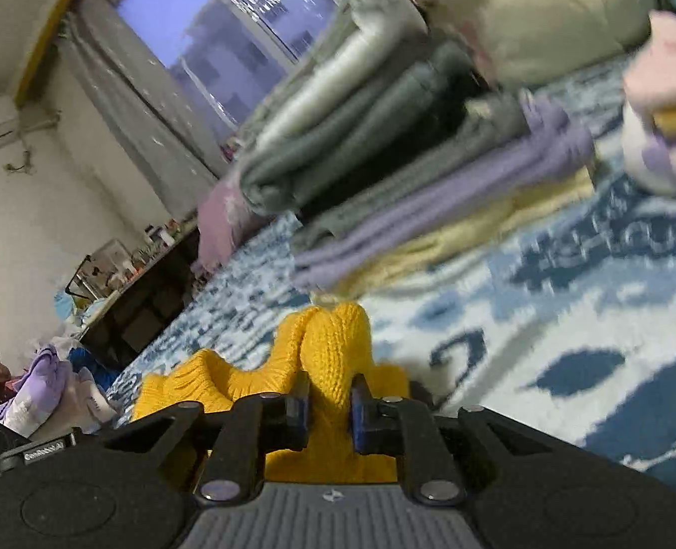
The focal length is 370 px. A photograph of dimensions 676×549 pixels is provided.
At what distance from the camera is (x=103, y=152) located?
1.96 meters

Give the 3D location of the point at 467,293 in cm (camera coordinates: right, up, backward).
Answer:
(8.7, -1.2, -24.2)

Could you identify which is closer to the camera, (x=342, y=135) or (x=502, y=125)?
(x=502, y=125)

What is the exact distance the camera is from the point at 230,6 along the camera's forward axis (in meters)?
1.43

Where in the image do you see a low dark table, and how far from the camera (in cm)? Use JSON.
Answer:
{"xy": [145, 296], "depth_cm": 210.2}

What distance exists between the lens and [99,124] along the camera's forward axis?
1.86 meters

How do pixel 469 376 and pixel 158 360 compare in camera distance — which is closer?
pixel 469 376

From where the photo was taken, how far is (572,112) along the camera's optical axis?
0.37m

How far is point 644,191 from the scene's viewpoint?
18.3cm

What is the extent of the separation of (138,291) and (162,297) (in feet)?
0.71

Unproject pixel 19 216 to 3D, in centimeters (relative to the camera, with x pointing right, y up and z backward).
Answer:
(-189.7, 38.4, -160.2)

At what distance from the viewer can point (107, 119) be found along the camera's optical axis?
1734mm

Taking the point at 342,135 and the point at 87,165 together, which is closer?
the point at 342,135

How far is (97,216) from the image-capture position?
2069 mm

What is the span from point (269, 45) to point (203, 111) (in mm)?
485

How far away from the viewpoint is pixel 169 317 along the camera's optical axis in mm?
2181

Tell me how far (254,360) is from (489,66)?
25.40 inches

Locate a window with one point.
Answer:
(235, 21)

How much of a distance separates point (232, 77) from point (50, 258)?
1.45 meters
